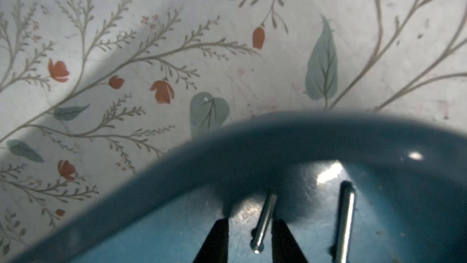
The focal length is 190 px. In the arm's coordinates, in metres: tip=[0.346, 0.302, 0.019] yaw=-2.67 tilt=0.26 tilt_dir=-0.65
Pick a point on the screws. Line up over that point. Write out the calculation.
Screws: at (264, 219)
Where the gripper would land: (254, 217)
Error right in the image ≈ 0.006 m
Error up in the image ≈ 0.000 m
Image right, in the arm's axes = (cos(yaw), sin(yaw)) = (cos(-2.67), sin(-2.67)) = (-0.891, -0.454)
Image up, in the arm's axes = (-sin(yaw), cos(yaw)) = (0.454, -0.891)
Move = error right × image right + error up × image up = 0.006 × (-0.891, -0.454) + 0.000 × (0.454, -0.891) = (-0.005, -0.003) m
Target = tip + move = (0.346, 0.302) + (-0.005, -0.003) = (0.341, 0.299) m
Distance to move = √((-0.005)² + (-0.003)²) = 0.006 m
Already lined up (within 0.02 m)? 0.006 < 0.02, so yes
